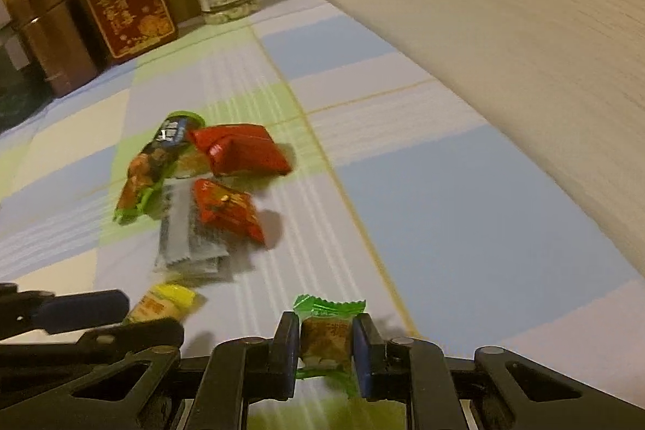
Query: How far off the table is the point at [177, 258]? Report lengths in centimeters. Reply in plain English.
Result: Its height is 2.1 cm.
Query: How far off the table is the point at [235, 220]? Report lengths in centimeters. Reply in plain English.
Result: It's 2.2 cm up.
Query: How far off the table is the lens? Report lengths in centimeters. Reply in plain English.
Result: It's 16.9 cm up.
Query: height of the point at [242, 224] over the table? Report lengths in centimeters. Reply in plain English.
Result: Its height is 1.9 cm.
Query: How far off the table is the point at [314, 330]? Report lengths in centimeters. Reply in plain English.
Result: Its height is 5.3 cm.
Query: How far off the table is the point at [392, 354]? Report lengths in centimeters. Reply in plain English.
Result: Its height is 7.4 cm.
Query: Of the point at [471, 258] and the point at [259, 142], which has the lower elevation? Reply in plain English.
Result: It's the point at [471, 258].
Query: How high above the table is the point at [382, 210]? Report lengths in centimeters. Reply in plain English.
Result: Its height is 0.0 cm.
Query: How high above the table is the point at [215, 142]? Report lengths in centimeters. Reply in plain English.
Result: It's 4.0 cm up.
